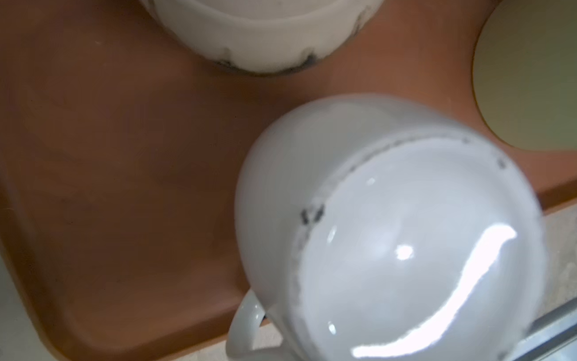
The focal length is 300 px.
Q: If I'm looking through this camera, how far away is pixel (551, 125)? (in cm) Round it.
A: 13 centimeters
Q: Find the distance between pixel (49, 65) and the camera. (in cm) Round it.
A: 14 centimeters
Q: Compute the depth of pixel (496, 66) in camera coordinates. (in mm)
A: 146 millimeters
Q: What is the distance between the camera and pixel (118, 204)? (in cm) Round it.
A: 15 centimeters
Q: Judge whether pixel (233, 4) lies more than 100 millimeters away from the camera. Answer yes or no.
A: no
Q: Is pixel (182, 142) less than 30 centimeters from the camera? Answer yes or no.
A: yes
